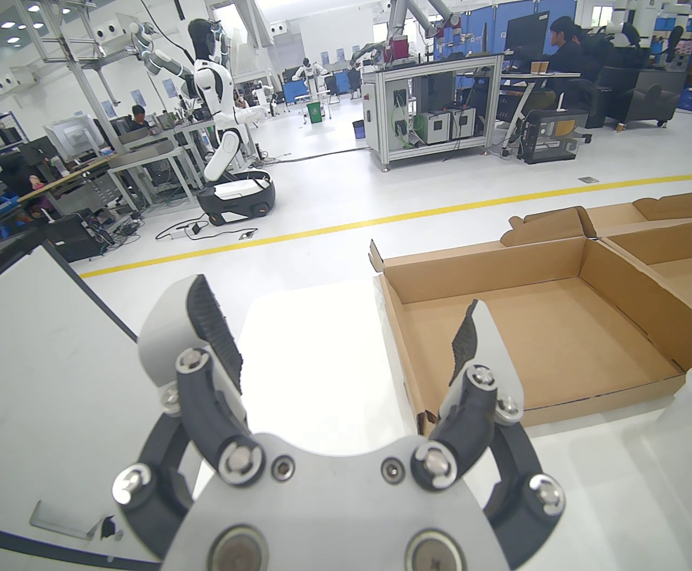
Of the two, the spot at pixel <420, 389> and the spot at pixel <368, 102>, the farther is the spot at pixel <368, 102>.
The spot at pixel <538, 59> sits 208 cm from the camera.
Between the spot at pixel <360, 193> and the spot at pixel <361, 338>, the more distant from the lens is the spot at pixel <360, 193>.
